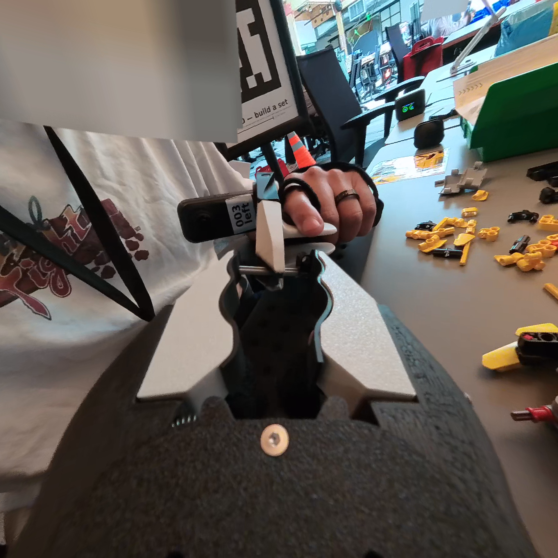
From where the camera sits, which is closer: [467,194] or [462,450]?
[462,450]

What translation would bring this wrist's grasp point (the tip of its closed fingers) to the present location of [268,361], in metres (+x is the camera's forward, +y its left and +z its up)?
(0.044, 0.008, -0.084)

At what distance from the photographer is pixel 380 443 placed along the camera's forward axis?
49mm

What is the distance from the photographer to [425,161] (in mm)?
443

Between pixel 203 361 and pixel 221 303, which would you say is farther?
pixel 221 303

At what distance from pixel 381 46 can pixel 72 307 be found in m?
6.143

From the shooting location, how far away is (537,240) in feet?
0.719

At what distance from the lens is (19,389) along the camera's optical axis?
0.175 meters

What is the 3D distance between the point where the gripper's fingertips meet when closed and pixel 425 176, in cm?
38.3

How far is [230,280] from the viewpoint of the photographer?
0.106m

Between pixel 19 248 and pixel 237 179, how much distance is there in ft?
0.961

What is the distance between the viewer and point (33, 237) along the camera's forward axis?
0.597 ft

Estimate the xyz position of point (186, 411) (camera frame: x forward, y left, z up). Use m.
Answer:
(0.063, 0.025, -0.036)

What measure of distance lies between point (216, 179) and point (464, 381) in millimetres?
390

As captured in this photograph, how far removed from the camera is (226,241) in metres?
0.401

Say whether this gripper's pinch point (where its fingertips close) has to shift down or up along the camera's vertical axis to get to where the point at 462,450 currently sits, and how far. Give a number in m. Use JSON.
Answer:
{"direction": "down", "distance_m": 0.053}

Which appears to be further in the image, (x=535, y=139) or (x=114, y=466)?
(x=535, y=139)

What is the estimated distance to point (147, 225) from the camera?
0.892ft

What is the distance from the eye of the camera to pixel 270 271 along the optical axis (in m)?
0.133

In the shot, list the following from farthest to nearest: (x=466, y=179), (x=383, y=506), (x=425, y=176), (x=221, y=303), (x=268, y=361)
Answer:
1. (x=425, y=176)
2. (x=466, y=179)
3. (x=268, y=361)
4. (x=221, y=303)
5. (x=383, y=506)

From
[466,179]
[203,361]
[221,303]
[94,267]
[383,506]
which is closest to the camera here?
[383,506]

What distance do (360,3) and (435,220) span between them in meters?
6.441

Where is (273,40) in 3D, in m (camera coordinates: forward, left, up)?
(0.491, 0.011, 0.500)

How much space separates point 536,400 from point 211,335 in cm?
19.0

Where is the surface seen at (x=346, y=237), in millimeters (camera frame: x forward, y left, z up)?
(220, -64, 39)

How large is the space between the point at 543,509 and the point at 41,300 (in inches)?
13.33

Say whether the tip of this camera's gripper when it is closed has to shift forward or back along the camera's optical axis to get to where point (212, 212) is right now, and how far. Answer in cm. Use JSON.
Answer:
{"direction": "forward", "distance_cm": 9.2}
